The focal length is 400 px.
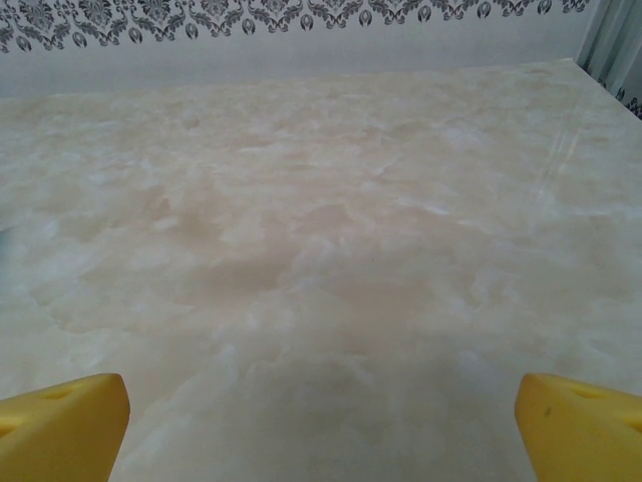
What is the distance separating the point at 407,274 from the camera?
8.56 inches

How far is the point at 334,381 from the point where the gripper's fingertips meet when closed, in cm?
8.8

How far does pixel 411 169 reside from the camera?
0.285 meters

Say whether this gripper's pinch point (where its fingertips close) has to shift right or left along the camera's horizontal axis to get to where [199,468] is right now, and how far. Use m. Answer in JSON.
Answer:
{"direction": "left", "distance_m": 0.049}

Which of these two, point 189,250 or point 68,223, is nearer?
point 189,250

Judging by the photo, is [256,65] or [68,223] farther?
[256,65]

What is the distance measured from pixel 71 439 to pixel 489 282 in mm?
194

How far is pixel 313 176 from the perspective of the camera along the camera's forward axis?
0.938 feet

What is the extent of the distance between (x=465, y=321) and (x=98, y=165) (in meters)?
0.295

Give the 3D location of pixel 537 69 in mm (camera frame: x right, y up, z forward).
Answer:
(215, 174, 388)

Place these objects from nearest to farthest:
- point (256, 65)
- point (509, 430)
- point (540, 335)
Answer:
point (509, 430) < point (540, 335) < point (256, 65)

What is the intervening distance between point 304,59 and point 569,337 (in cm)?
36.4

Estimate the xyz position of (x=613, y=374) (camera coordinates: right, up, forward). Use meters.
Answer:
(0.128, -0.057, 0.171)

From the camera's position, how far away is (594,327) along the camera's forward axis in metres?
0.188

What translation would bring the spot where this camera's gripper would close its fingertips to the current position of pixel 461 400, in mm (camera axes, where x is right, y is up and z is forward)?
(60, -31, 75)

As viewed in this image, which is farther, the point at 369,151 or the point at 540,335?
the point at 369,151

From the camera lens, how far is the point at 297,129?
0.334m

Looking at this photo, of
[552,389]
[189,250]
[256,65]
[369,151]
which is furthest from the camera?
[256,65]

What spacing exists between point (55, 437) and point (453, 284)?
185mm

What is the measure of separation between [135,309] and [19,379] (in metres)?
0.059

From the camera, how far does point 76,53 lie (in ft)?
1.363

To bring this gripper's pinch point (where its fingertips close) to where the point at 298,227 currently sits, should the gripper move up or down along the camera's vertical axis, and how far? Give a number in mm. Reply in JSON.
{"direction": "up", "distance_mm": 47}

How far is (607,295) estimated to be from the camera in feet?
0.656

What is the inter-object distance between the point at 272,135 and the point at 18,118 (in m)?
0.263

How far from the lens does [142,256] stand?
0.240 metres

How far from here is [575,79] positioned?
368mm

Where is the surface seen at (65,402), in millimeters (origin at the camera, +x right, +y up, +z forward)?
(-49, -30, 75)
